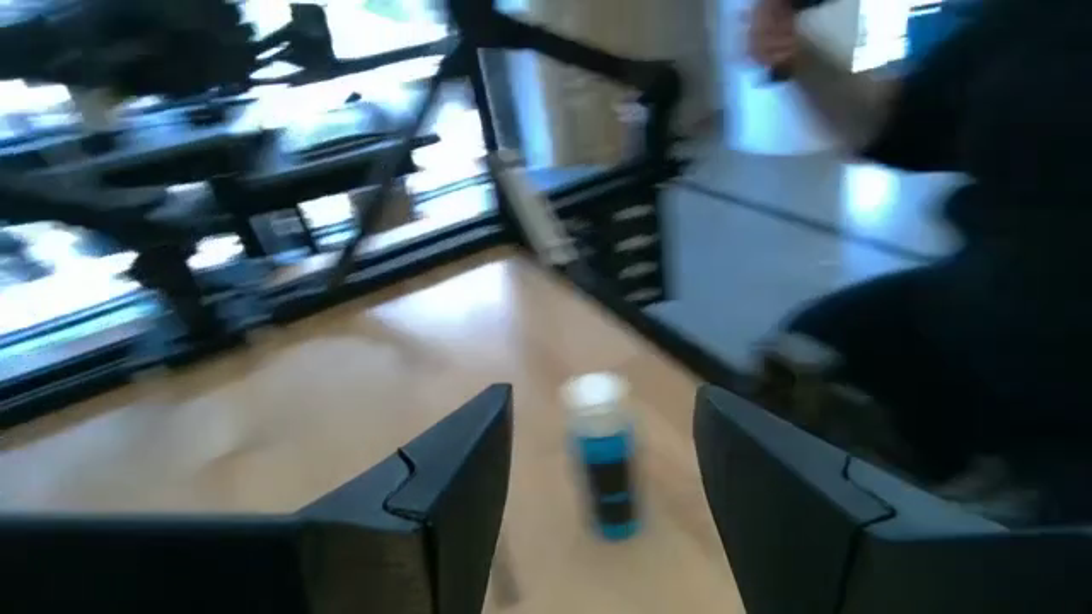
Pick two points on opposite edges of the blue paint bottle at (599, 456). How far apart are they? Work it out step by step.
Real size: about 2.8 cm
Edges: (578, 460), (632, 452)
Size in the image = sqrt((632 - 578)^2 + (460 - 452)^2) = 55 px
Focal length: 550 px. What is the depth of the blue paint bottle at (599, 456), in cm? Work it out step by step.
Depth = focal length * real size / size in the image = 550 * 2.8 / 55 = 28.0 cm
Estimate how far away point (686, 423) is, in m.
0.384
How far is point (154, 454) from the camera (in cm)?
45.2
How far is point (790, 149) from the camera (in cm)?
313.7
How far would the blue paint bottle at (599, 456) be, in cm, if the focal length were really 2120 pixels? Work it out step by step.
Depth = focal length * real size / size in the image = 2120 * 2.8 / 55 = 107.9 cm
